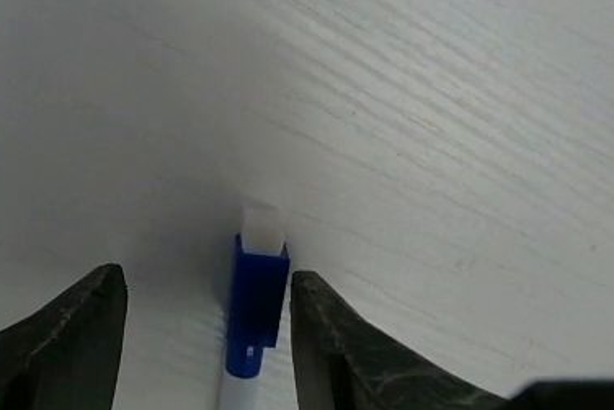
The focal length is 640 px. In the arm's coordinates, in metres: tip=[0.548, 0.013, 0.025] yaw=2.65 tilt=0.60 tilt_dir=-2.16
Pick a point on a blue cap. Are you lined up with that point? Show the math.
Blue cap: at (260, 275)
Going straight down, the gripper lands at: (204, 276)
Gap right in the picture ≈ 0.012 m
Gap up in the picture ≈ 0.003 m
Picture right, in the arm's axes = (cos(yaw), sin(yaw)) = (cos(2.65), sin(2.65)) = (-0.882, 0.472)
Picture up, in the arm's axes = (-sin(yaw), cos(yaw)) = (-0.472, -0.882)
Move = gap right · picture right + gap up · picture up = 0.012 · (-0.882, 0.472) + 0.003 · (-0.472, -0.882) = (-0.012, 0.003) m
Goal = tip + move = (0.548, 0.013) + (-0.012, 0.003) = (0.536, 0.016) m
Distance to move = √((-0.012)² + 0.003²) = 0.012 m
Lined up (within 0.02 m)? 0.012 < 0.02, so yes
